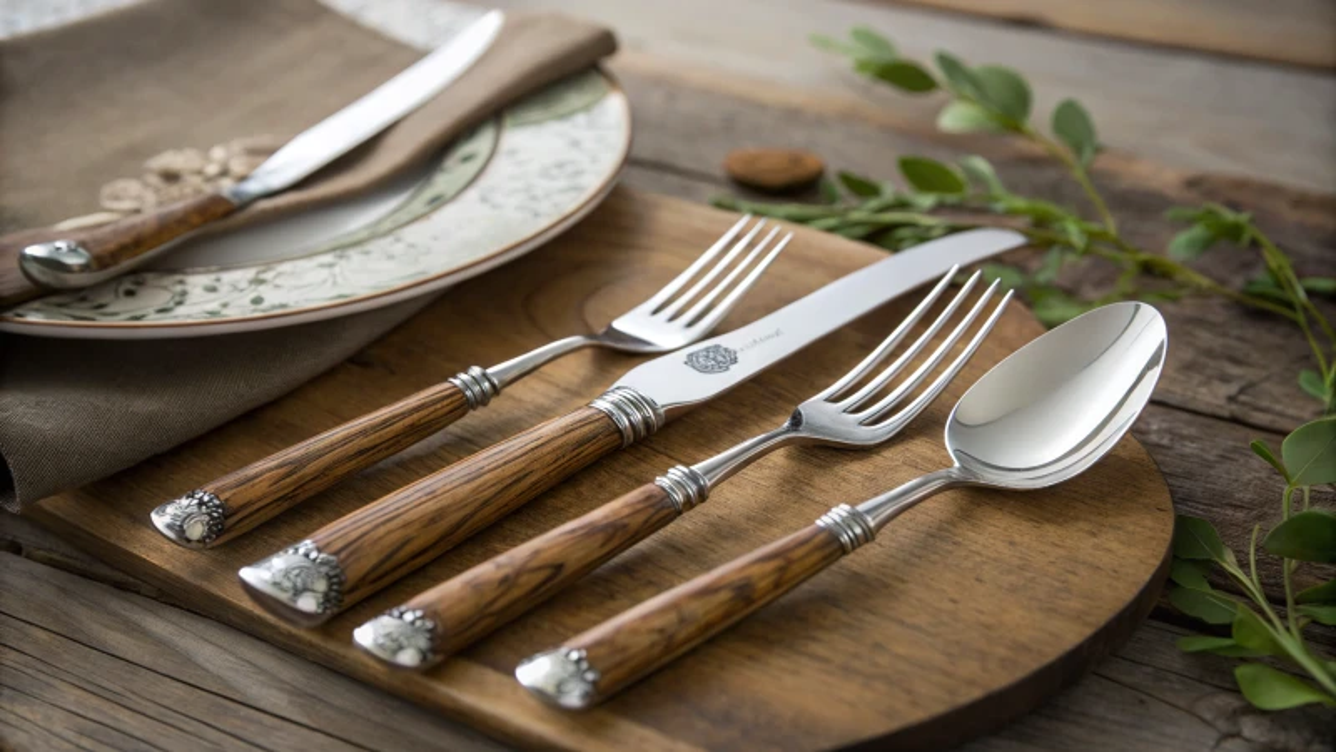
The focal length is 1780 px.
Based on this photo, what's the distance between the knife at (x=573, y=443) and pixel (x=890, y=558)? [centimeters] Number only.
8.1
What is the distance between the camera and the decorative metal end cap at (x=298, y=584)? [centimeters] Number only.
39.1
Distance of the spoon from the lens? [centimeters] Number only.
44.4
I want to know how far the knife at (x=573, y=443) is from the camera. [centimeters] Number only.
43.4
